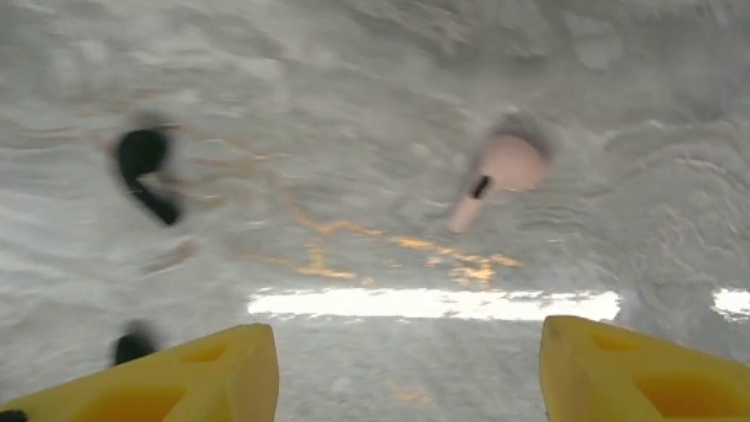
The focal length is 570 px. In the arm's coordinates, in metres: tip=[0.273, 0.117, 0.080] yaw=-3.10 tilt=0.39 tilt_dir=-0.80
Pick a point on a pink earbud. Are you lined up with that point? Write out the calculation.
Pink earbud: pixel (505, 172)
Where the gripper would land: (471, 221)
Gap right in the image: about 0.010 m
Gap up in the image: about 0.016 m
Image right, in the arm's axes = (cos(yaw), sin(yaw)) = (cos(-3.10), sin(-3.10)) = (-0.999, -0.042)
Image up, in the arm's axes = (-sin(yaw), cos(yaw)) = (0.042, -0.999)
Move = gap right * image right + gap up * image up = 0.010 * (-0.999, -0.042) + 0.016 * (0.042, -0.999) = (-0.009, -0.016) m
Goal = tip + move = (0.273, 0.117) + (-0.009, -0.016) = (0.264, 0.101) m
Length of the move = sqrt((-0.009)^2 + (-0.016)^2) = 0.018 m
Lined up (within 0.02 m)? 0.018 < 0.02, so yes
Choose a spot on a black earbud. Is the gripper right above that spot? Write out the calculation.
Black earbud: pixel (146, 168)
Where the gripper would land: (471, 221)
Gap right in the image: about -0.102 m
Gap up in the image: about 0.010 m
Image right, in the arm's axes = (cos(yaw), sin(yaw)) = (cos(-3.10), sin(-3.10)) = (-0.999, -0.042)
Image up, in the arm's axes = (-sin(yaw), cos(yaw)) = (0.042, -0.999)
Move = gap right * image right + gap up * image up = -0.102 * (-0.999, -0.042) + 0.010 * (0.042, -0.999) = (0.102, -0.006) m
Goal = tip + move = (0.273, 0.117) + (0.102, -0.006) = (0.375, 0.111) m
Length of the move = sqrt(0.102^2 + (-0.006)^2) = 0.102 m
Lined up (within 0.02 m)? 0.102 >= 0.02, so no
